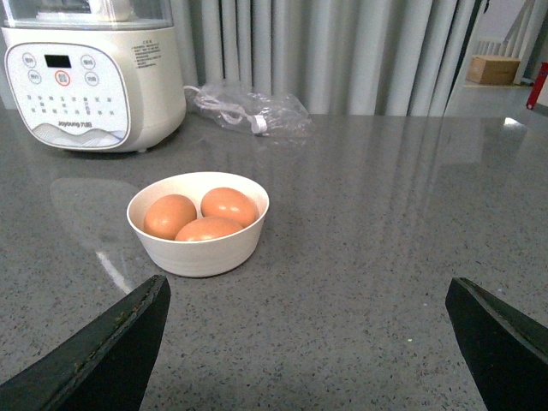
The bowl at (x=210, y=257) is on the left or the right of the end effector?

left

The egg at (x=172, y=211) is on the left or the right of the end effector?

left

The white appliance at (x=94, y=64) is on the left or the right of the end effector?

left

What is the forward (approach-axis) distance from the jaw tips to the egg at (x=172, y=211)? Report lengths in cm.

approx. 17.4 cm

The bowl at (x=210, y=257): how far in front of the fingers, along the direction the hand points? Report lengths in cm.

approx. 12.9 cm

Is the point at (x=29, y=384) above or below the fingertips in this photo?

below

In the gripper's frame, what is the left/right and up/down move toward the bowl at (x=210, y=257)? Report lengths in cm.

left 5.7 cm, down 9.0 cm

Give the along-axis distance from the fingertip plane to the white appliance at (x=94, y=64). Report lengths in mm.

approx. 363 mm

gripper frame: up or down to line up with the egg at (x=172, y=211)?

down

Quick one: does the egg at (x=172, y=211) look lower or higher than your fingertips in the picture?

higher

